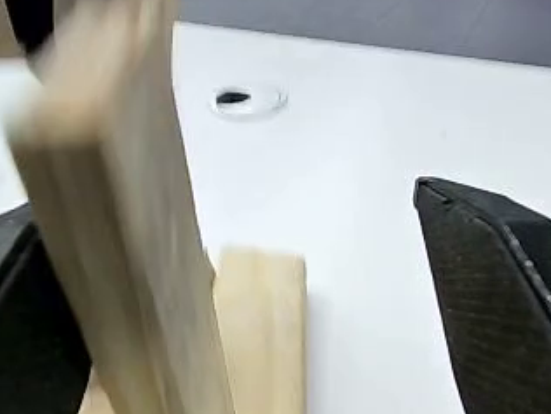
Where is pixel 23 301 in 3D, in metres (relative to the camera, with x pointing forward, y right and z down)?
(0.064, -0.030, 0.011)

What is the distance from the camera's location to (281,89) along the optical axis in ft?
1.28

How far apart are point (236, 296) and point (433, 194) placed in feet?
0.39

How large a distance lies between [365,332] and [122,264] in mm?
159

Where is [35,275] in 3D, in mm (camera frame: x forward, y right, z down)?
(66, -30, 8)

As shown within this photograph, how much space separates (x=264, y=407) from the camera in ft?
0.55

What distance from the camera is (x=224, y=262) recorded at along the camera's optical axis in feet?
0.70

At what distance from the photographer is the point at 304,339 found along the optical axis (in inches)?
7.32

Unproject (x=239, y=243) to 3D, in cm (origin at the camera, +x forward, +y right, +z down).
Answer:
(25.3, -1.7, 1.7)

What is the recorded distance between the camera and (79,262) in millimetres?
62

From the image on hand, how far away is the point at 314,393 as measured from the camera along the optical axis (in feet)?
0.61

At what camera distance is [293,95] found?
381mm

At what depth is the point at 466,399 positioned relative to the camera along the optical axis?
86 mm

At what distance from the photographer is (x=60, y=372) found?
0.238 feet
